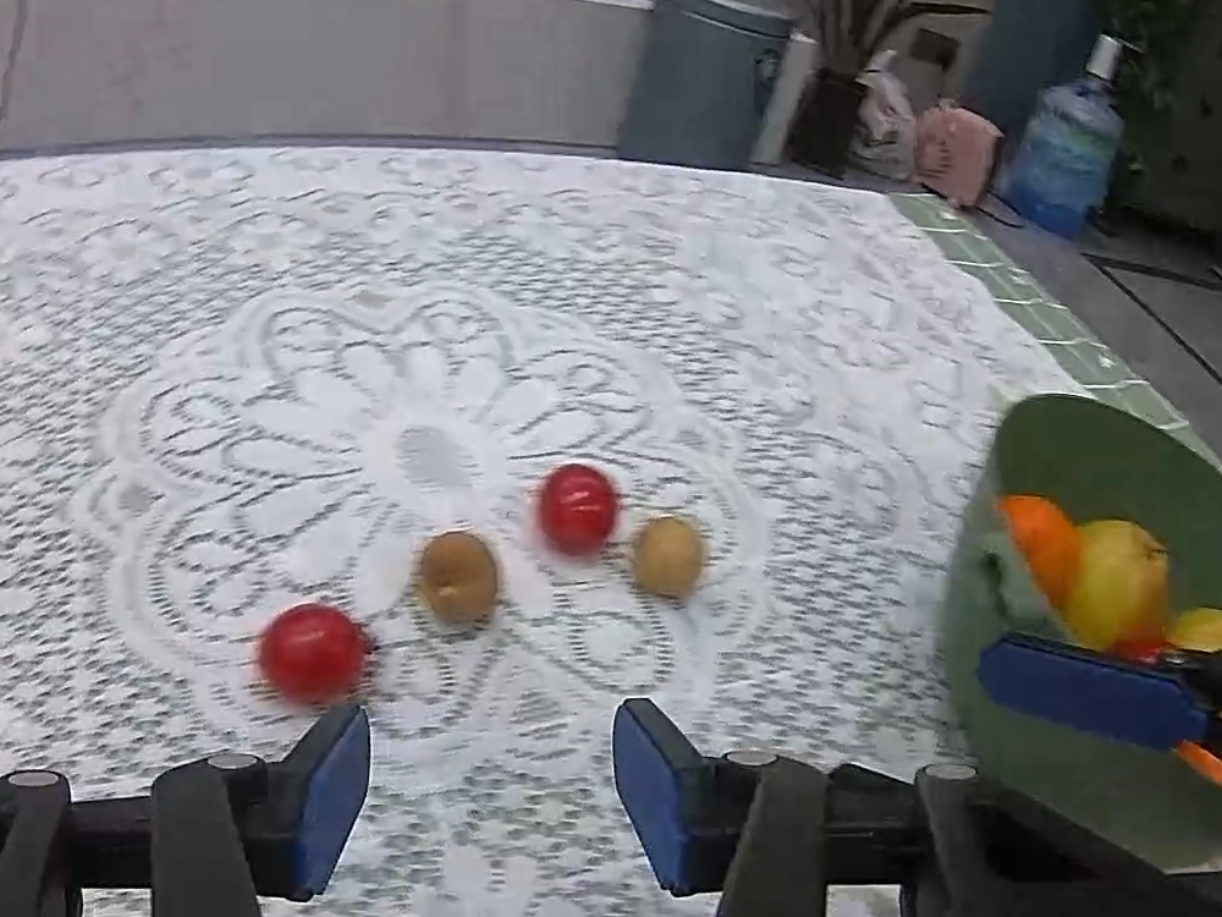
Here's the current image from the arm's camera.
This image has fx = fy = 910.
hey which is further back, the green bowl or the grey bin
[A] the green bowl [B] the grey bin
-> [B] the grey bin
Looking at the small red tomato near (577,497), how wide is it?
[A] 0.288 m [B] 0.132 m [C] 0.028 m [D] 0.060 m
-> [C] 0.028 m
